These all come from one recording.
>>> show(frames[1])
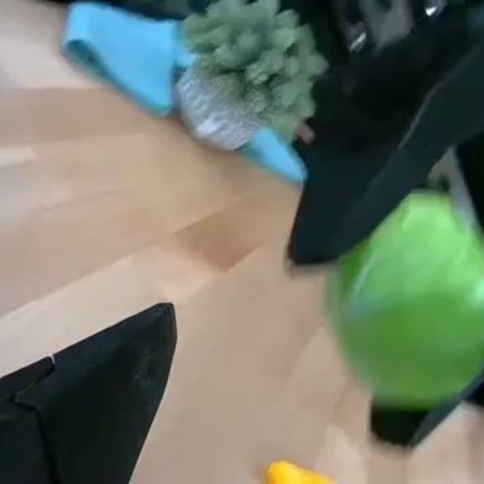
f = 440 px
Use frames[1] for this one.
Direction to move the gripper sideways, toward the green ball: right.
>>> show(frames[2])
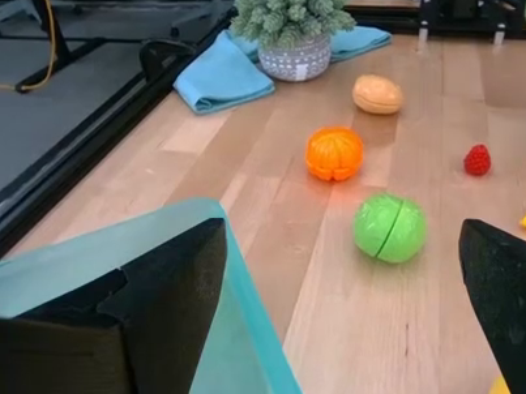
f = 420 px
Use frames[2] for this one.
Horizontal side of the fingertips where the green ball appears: right
